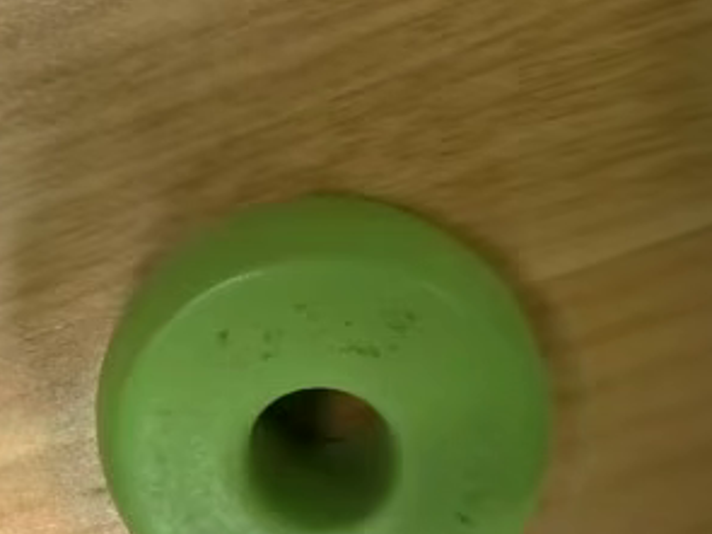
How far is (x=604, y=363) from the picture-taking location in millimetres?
126

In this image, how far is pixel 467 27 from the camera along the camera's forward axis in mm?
111

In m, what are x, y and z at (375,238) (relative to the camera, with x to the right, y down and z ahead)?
(0.002, -0.003, 0.105)

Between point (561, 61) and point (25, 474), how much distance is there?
8.9 centimetres

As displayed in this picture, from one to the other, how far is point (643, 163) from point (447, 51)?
28mm

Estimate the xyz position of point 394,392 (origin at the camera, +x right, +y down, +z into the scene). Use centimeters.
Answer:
(0.4, 1.3, 10.5)

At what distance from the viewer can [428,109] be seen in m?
0.115

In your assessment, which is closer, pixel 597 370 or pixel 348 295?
pixel 348 295

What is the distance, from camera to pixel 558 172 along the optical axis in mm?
118

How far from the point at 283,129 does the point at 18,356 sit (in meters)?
0.046

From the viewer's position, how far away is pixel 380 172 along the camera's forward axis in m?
0.117

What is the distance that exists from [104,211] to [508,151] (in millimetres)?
51

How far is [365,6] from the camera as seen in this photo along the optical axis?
0.361ft

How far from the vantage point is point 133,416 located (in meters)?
0.105

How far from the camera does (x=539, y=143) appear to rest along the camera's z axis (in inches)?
4.58
